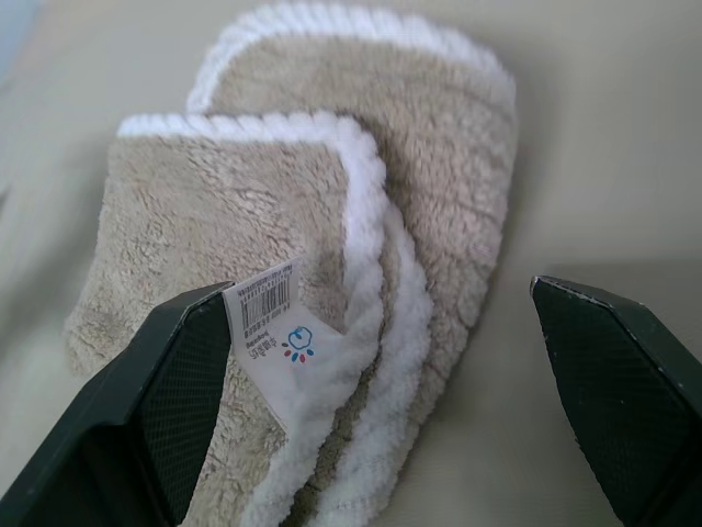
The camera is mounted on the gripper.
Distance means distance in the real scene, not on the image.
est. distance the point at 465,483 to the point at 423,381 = 0.9 inches.
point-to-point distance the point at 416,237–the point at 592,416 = 1.9 inches.
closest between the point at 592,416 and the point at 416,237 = The point at 592,416.
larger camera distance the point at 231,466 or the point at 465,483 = The point at 231,466.
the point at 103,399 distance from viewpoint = 2.3 inches.
